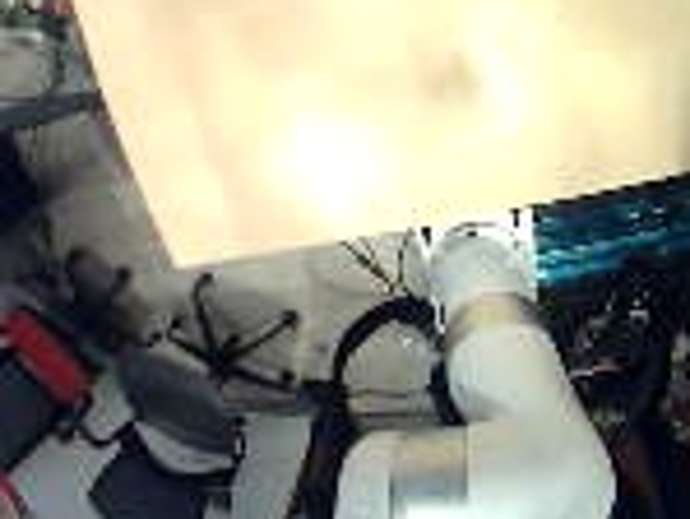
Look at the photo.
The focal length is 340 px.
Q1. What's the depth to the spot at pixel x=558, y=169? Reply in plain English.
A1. Its depth is about 30.7 centimeters.

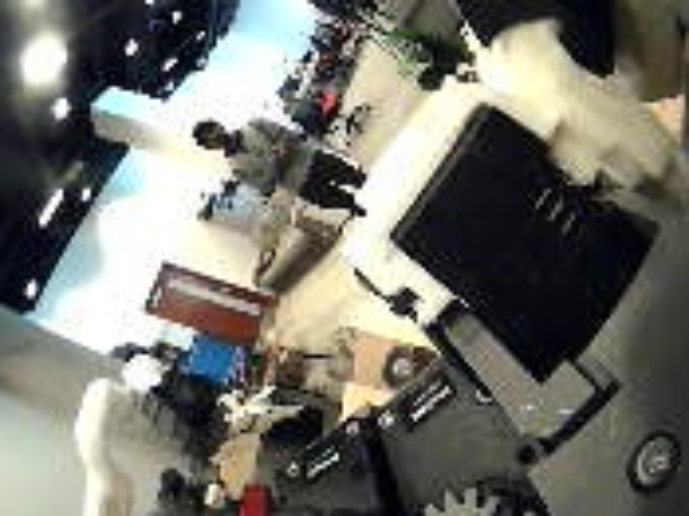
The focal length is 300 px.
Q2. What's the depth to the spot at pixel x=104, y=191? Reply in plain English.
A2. Its depth is about 336.4 centimeters.

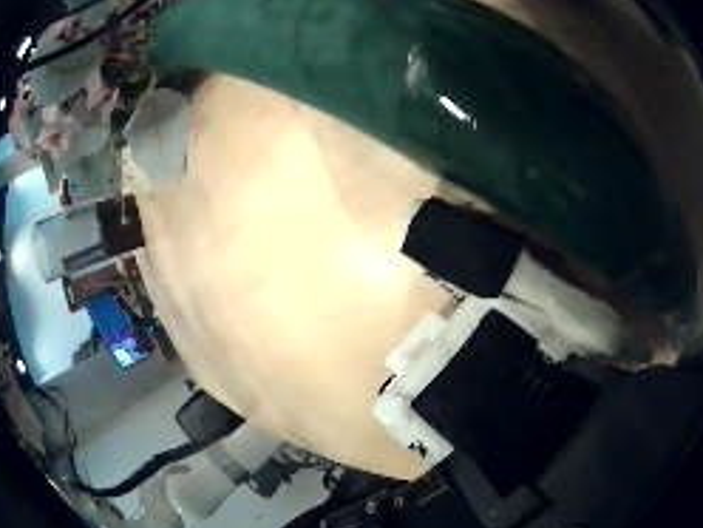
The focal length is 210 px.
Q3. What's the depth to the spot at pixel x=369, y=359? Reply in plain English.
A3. Its depth is about 9.0 centimeters.

